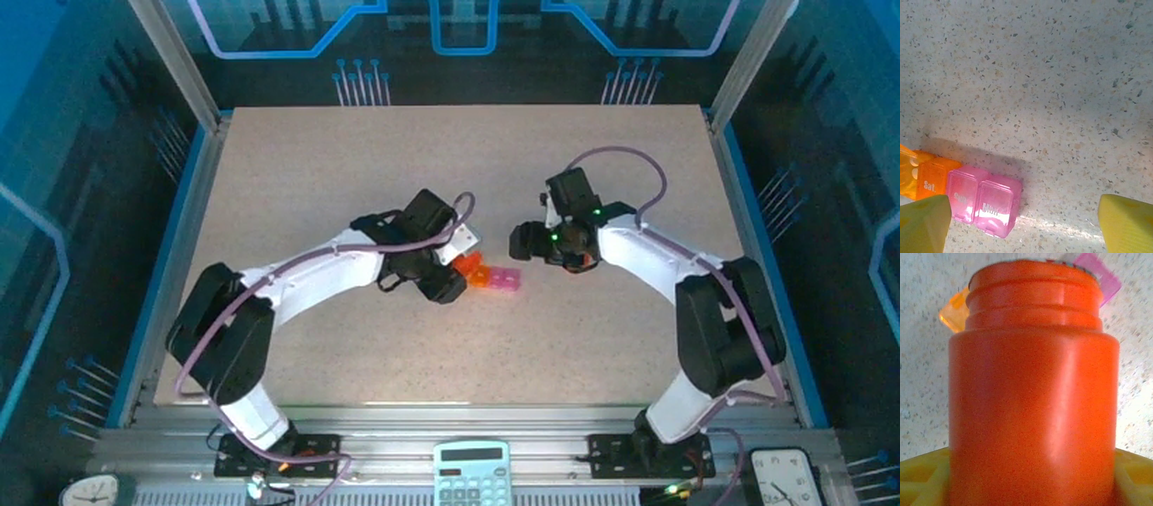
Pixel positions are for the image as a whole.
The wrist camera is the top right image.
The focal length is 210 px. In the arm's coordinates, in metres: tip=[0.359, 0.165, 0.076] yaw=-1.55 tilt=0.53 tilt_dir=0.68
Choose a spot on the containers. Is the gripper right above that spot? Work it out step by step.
Containers: pixel (957, 193)
Spot straight below the gripper: (1053, 170)
Offset right in the image ≈ -0.070 m
Offset up in the image ≈ -0.018 m
Image right, in the arm's axes = (cos(yaw), sin(yaw)) = (cos(-1.55), sin(-1.55)) = (0.021, -1.000)
Image up, in the arm's axes = (-sin(yaw), cos(yaw)) = (1.000, 0.021)
Move = offset right · image right + offset up · image up = -0.070 · (0.021, -1.000) + (-0.018) · (1.000, 0.021) = (-0.019, 0.070) m
Goal = tip + move = (0.359, 0.165) + (-0.019, 0.070) = (0.340, 0.235) m
Distance to move = √((-0.019)² + 0.070²) = 0.073 m
Lined up (within 0.02 m)? 0.073 ≥ 0.02, so no
